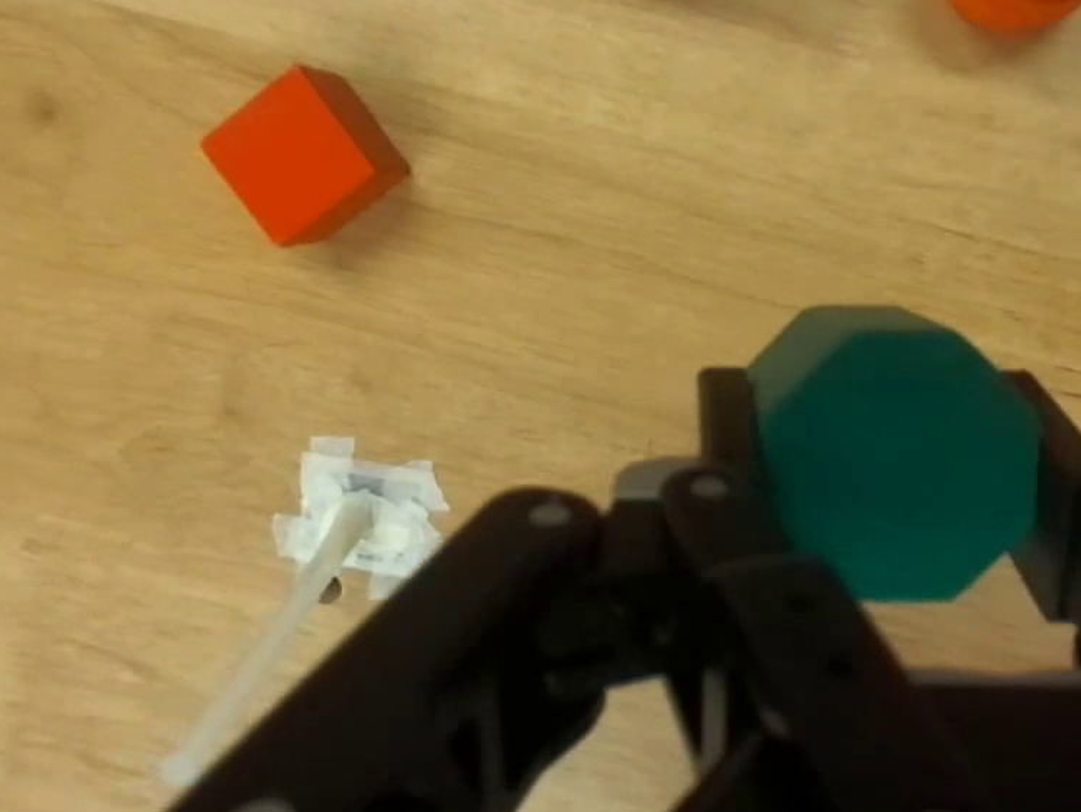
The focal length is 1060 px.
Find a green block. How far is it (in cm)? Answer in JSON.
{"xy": [894, 421], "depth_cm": 14.0}
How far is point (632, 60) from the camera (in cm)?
27.9
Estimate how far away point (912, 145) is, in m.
0.278
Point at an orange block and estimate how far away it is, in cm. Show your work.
Position in the image: (309, 163)
Edges: (243, 202), (366, 109)
Size in pixels = √((366 - 243)² + (202 - 109)²) = 154 px
True size ≈ 3.8 cm
Depth = focal length · true size / size in pixels = 1060 · 3.8 / 154 = 26.2 cm
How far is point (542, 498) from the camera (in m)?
0.120
